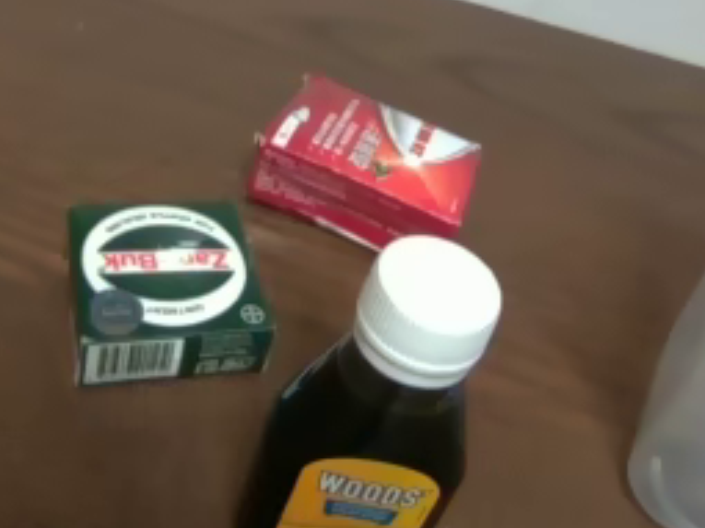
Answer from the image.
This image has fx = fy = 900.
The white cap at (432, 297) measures 2.8 centimeters across.
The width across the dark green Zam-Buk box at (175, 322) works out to 6.0 centimeters.
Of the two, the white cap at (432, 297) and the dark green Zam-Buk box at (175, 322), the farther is the dark green Zam-Buk box.
